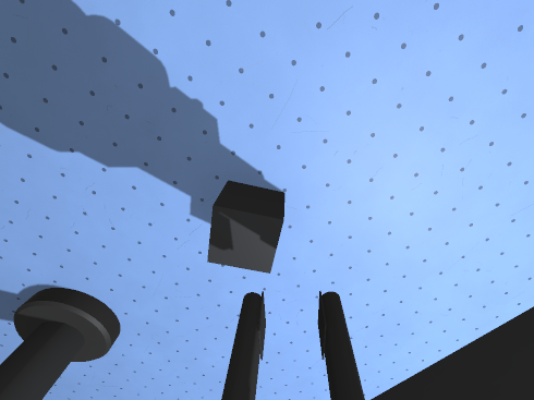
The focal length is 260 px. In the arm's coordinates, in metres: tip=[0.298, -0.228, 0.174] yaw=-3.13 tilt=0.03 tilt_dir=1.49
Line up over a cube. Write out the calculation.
Cube: at (246, 227)
Spot straight below the gripper: (290, 222)
Error right in the picture ≈ -0.028 m
Error up in the picture ≈ 0.021 m
Picture right, in the arm's axes = (cos(yaw), sin(yaw)) = (cos(-3.13), sin(-3.13)) = (-1.000, -0.012)
Picture up, in the arm's axes = (-sin(yaw), cos(yaw)) = (0.012, -1.000)
Move = error right · picture right + error up · picture up = -0.028 · (-1.000, -0.012) + 0.021 · (0.012, -1.000) = (0.028, -0.021) m
Goal = tip + move = (0.298, -0.228) + (0.028, -0.021) = (0.326, -0.249) m
Distance to move = √(0.028² + (-0.021)²) = 0.035 m
Lined up to begin with (within 0.02 m)? 0.035 ≥ 0.02, so no
